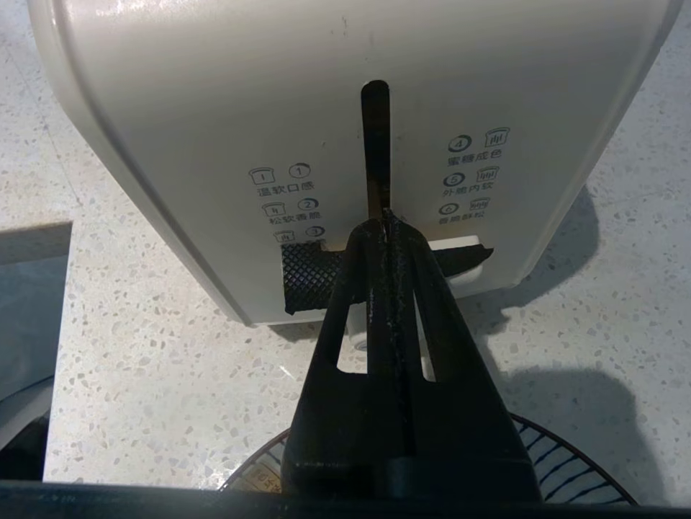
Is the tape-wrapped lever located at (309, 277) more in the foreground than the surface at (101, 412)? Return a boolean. True
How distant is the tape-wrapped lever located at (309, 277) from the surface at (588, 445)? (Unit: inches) ~5.8 in.
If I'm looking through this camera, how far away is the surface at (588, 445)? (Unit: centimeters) ~19.7 cm.
